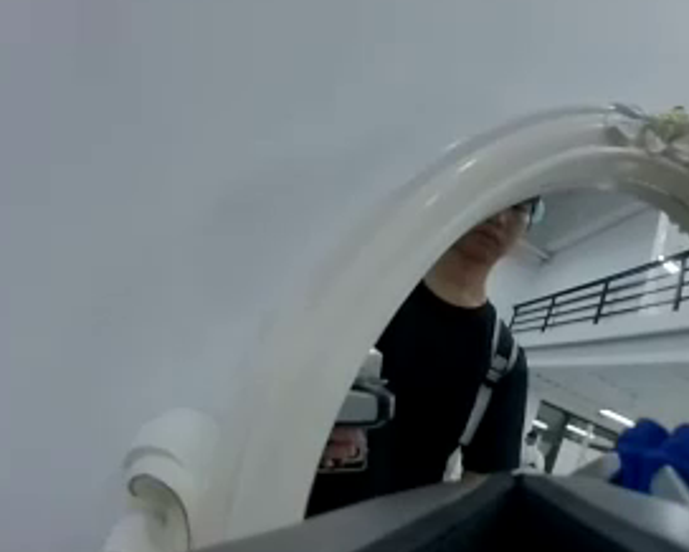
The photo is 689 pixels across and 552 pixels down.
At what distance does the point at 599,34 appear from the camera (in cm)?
30.1

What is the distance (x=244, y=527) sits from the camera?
172 mm

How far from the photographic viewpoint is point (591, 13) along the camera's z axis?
308 mm

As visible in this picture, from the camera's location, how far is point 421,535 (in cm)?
7.1

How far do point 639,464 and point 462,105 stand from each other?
308 mm

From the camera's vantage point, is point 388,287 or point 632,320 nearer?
point 388,287

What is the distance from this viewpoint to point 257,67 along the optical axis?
256 millimetres

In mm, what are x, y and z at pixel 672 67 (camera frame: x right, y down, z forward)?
(371, -273, 315)

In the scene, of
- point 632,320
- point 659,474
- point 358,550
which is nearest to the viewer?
point 358,550

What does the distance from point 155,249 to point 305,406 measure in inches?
4.89

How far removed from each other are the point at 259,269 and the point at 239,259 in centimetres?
1.3

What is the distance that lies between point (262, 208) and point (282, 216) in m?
0.01

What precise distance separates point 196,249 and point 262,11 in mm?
179

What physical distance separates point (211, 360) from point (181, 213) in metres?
0.09

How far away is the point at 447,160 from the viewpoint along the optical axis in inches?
8.61

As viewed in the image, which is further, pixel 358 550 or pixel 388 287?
pixel 388 287

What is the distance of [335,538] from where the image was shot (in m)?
0.07

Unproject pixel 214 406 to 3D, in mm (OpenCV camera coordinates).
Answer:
(-73, 68, 213)

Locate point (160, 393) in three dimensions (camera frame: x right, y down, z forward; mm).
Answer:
(-103, 61, 214)

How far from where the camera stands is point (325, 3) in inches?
10.69

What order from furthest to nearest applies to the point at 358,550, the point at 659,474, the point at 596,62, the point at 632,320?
the point at 632,320 → the point at 596,62 → the point at 659,474 → the point at 358,550

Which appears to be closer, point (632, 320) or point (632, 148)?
point (632, 148)

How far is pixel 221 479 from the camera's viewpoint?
179mm
